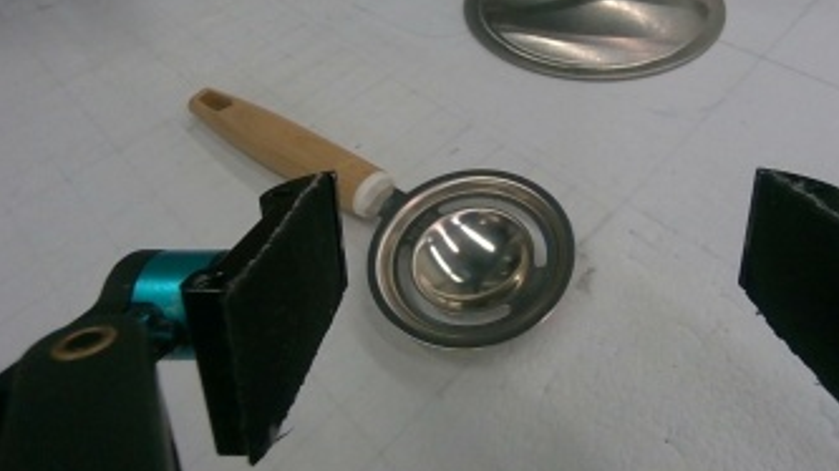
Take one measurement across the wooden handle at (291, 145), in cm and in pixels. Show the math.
Real span ≈ 2.2 cm
Endpoints: (277, 173), (302, 126)
Apparent span = √((302 - 277)² + (173 - 126)²) = 53 px
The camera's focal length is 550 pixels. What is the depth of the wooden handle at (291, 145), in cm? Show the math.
Distance from the camera = focal length × real span / apparent span = 550 × 2.2 / 53 = 22.8 cm
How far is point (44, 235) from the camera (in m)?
0.225
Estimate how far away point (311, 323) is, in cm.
8.6
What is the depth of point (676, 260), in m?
0.199
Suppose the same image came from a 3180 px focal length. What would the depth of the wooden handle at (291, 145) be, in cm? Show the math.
Distance from the camera = focal length × real span / apparent span = 3180 × 2.2 / 53 = 132.0 cm
